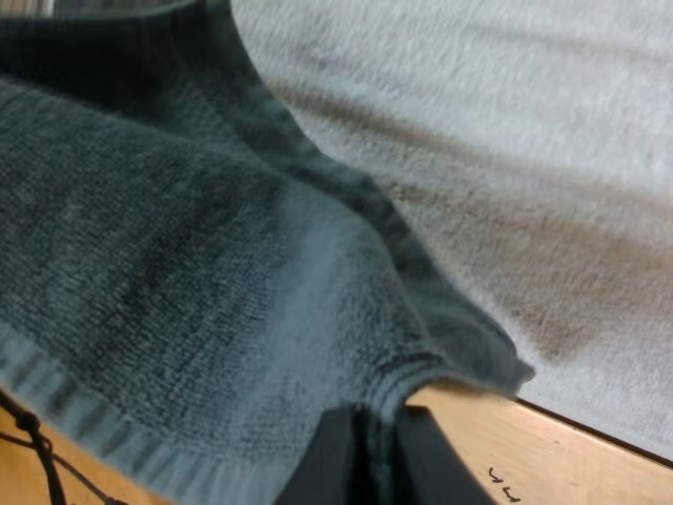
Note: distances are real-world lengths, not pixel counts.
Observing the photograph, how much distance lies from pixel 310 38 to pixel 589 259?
0.240 metres

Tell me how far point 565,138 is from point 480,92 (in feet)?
0.195

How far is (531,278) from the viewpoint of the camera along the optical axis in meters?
0.390

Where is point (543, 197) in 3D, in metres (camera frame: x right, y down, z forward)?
(0.119, -0.039, 0.384)

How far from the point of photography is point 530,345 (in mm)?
394

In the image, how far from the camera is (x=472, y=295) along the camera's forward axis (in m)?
0.410

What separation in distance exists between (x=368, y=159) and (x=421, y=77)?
64 mm

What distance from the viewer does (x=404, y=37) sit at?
41.5 centimetres

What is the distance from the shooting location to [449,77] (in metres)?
0.404

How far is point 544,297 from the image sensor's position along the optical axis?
1.271 feet

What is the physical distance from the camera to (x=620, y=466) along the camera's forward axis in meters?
0.373

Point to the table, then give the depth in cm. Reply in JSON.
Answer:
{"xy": [526, 453], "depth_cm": 40.4}

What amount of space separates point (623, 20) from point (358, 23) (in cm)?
16.5

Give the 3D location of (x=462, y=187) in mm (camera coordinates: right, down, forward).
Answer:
(75, -47, 408)

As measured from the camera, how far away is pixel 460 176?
40.8 centimetres
